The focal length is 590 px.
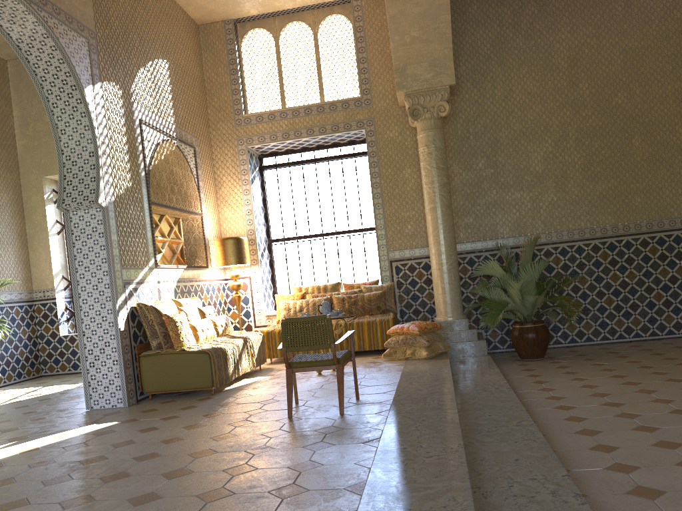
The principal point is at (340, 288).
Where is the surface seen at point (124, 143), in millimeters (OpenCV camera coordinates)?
(-3630, -2438, 9906)

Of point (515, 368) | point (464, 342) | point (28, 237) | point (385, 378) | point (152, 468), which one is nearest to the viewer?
point (152, 468)

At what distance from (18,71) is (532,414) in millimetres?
14527

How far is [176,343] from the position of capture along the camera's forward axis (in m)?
9.45

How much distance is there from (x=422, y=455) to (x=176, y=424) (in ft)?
12.1

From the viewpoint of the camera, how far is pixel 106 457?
244 inches

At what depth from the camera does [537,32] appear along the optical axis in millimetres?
12765

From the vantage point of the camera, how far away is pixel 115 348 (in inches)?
358

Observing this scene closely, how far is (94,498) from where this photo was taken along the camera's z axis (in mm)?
4920

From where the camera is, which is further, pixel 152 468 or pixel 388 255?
pixel 388 255

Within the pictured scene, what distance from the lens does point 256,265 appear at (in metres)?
13.9

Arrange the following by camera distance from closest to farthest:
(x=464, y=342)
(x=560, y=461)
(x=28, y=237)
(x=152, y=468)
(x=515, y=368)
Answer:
1. (x=560, y=461)
2. (x=152, y=468)
3. (x=515, y=368)
4. (x=464, y=342)
5. (x=28, y=237)

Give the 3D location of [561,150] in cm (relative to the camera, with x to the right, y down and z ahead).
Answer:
(476, -300, 1275)

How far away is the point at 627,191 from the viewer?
41.2 ft

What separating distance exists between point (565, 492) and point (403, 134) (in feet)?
33.3

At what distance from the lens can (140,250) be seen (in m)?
10.0

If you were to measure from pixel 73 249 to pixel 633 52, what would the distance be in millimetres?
11713

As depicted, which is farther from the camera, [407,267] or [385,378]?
[407,267]

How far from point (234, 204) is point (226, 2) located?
4428 mm

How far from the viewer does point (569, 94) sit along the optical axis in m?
12.7

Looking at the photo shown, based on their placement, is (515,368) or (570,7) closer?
(515,368)

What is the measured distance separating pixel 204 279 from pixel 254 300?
5.14ft

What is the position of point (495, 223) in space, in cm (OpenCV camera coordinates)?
(342, -142, 1301)
